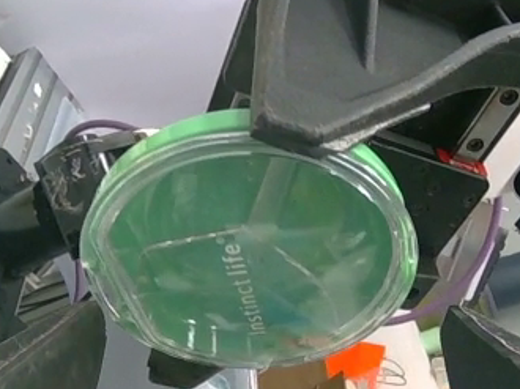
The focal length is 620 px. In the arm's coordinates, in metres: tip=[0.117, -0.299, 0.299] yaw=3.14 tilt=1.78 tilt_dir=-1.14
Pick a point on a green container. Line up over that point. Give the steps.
Green container: at (237, 252)
Going straight down, the gripper lands at: (273, 318)
Offset right in the image ≈ -0.023 m
Offset up in the image ≈ -0.010 m (measured in the arm's xy plane; from this camera angle, the point appears above the landing spot)
Image right, in the arm's axes = (cos(yaw), sin(yaw)) = (cos(3.14), sin(3.14)) = (-1.000, 0.002)
Image up, in the arm's axes = (-sin(yaw), cos(yaw)) = (-0.002, -1.000)
Move = offset right · image right + offset up · image up = -0.023 · (-1.000, 0.002) + (-0.010) · (-0.002, -1.000) = (0.023, 0.010) m
Goal = tip + move = (0.117, -0.299) + (0.023, 0.010) = (0.140, -0.289) m
Length of the move = √(0.023² + 0.010²) = 0.025 m
Already lined up (within 0.02 m)? 0.025 ≥ 0.02, so no
